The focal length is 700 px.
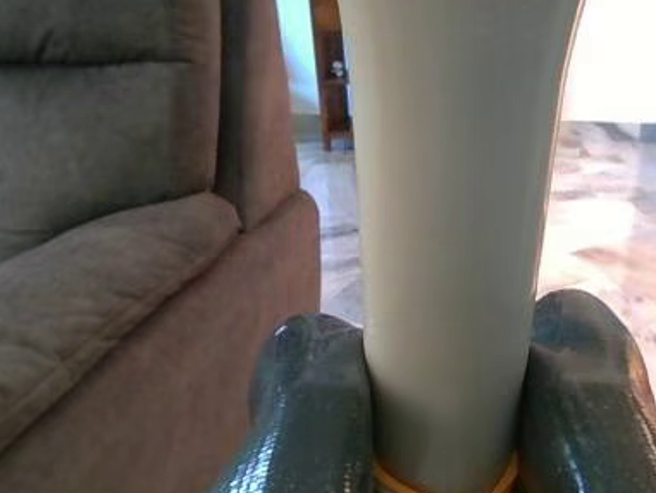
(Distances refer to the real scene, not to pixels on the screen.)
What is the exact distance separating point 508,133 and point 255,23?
1034 millimetres

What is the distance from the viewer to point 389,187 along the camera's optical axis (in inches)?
2.79

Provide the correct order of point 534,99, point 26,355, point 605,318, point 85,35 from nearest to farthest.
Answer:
point 534,99 → point 605,318 → point 26,355 → point 85,35

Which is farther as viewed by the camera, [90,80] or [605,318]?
[90,80]

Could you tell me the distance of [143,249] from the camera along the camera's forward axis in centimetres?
87.5

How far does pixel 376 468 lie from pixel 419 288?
2.7 cm

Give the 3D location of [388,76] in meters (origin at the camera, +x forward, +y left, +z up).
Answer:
(0.066, -0.006, 0.015)

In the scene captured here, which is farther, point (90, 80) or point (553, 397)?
point (90, 80)

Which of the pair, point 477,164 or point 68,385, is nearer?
point 477,164

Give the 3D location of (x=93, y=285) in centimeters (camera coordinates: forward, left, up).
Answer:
(82.2, 26.5, -4.5)

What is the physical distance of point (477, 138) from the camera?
0.217 ft

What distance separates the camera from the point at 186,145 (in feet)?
3.147

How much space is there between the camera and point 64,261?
847mm

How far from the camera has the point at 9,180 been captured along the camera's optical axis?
995 mm

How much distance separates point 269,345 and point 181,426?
85.4 cm

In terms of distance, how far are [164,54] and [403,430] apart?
91.9 cm

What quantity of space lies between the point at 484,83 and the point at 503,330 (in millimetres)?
28

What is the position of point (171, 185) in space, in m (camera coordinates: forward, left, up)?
(0.959, 0.206, 0.079)

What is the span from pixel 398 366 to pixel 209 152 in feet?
3.097

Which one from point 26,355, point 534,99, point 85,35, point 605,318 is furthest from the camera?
point 85,35

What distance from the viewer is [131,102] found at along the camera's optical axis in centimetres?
93.7

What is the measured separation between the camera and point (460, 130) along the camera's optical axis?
6.5 centimetres

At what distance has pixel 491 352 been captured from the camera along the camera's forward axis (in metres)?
0.076
